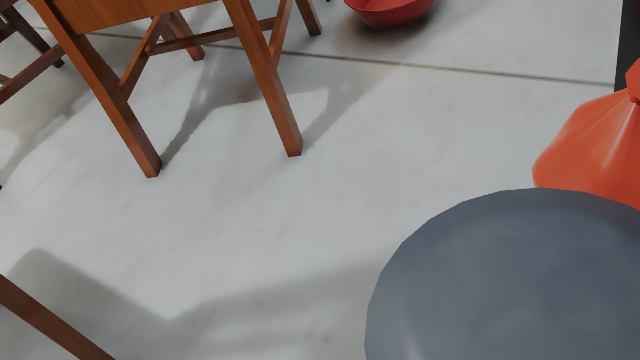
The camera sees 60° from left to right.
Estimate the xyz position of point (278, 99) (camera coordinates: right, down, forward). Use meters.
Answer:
(-0.084, -0.163, 1.116)

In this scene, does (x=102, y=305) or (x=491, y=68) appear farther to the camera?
(x=491, y=68)

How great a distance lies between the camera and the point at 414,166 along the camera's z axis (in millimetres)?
1083

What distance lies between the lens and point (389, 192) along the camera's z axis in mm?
1058

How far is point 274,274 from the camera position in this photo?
1011mm

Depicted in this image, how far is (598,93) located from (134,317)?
98.5cm

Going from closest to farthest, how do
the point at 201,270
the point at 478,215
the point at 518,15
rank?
the point at 478,215 → the point at 201,270 → the point at 518,15

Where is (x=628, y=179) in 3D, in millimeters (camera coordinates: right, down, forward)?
(313, -1, 561)

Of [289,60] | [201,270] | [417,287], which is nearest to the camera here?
[417,287]

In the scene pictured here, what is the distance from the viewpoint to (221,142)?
1.320 m

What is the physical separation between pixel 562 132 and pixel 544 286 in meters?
0.289

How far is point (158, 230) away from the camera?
3.879ft

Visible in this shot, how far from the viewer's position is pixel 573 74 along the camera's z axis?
1.119 meters

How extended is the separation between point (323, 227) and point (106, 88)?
54.9cm

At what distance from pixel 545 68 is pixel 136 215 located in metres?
0.939

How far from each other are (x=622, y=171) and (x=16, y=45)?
218.1cm

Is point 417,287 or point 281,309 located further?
point 281,309

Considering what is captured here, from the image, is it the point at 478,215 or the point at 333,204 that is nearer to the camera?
the point at 478,215

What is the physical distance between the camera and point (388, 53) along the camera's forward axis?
1355 mm

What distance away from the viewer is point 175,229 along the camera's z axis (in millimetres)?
1169

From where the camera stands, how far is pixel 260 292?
39.12 inches

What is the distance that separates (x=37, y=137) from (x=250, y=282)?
953 millimetres

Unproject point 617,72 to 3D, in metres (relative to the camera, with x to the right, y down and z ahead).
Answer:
(0.472, -0.170, 0.876)
